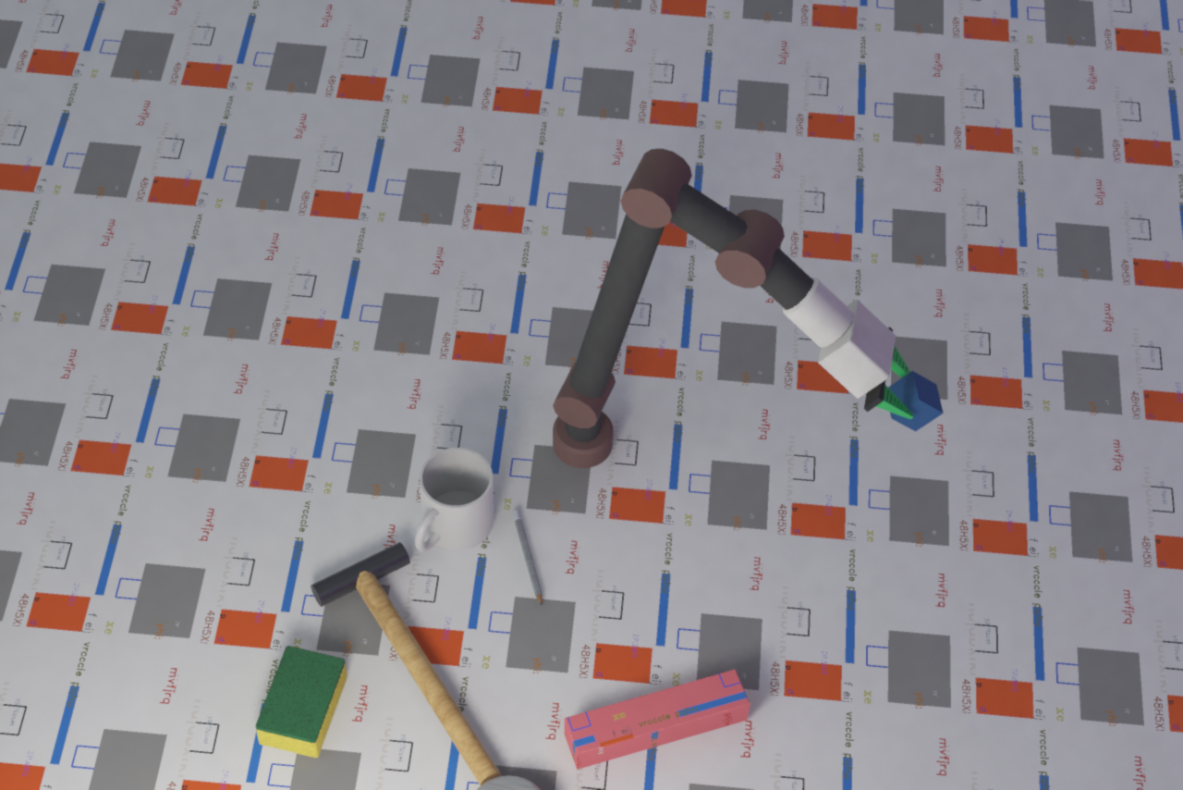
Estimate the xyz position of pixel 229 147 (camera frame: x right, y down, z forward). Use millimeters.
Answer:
(-467, -319, 2773)

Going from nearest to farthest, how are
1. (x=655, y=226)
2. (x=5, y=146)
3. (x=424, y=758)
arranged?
(x=655, y=226), (x=424, y=758), (x=5, y=146)

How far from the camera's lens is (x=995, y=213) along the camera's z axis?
2.737m

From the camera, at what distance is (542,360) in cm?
257.9

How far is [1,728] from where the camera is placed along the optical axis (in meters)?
2.271

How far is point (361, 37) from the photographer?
2.898 metres

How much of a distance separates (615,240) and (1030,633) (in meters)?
0.720

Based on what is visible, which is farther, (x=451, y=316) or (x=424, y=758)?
(x=451, y=316)

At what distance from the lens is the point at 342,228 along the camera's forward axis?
269.5cm

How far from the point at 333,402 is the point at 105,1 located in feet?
2.496

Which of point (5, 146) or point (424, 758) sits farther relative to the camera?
point (5, 146)

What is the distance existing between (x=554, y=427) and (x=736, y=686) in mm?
390

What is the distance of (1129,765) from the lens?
2277 mm

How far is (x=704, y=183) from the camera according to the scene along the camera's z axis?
9.039 feet

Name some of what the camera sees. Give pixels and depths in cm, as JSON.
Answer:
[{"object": "hammer", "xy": [408, 648], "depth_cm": 231.1}, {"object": "pencil", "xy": [528, 556], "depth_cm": 240.5}]

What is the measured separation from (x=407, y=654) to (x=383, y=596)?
7.8 centimetres

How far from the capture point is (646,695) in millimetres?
2271

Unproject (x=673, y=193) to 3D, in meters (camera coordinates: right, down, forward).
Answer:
(0.079, -0.195, 2.088)
